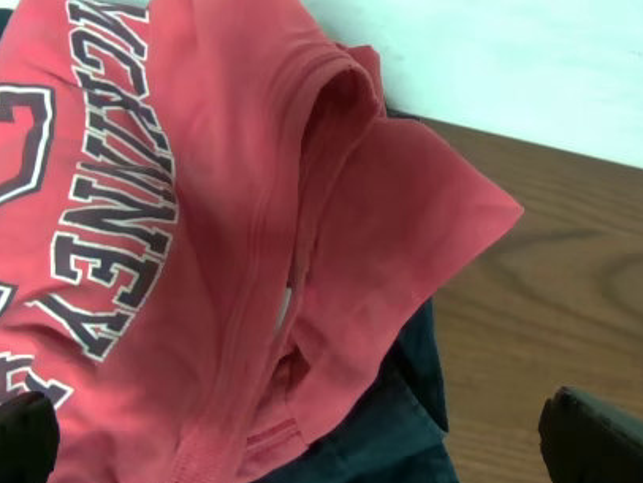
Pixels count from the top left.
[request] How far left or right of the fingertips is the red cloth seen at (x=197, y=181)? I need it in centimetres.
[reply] left 4.6 cm
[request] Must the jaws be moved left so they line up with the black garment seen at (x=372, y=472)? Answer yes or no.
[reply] no
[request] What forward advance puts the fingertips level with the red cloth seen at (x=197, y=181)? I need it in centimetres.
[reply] 14.4 cm
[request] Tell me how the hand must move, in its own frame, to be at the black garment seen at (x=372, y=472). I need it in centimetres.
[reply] right 3.0 cm, then down 10.9 cm, then forward 7.7 cm
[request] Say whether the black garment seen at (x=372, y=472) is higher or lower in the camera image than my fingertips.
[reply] lower
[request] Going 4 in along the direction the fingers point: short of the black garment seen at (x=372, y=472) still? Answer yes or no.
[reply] no
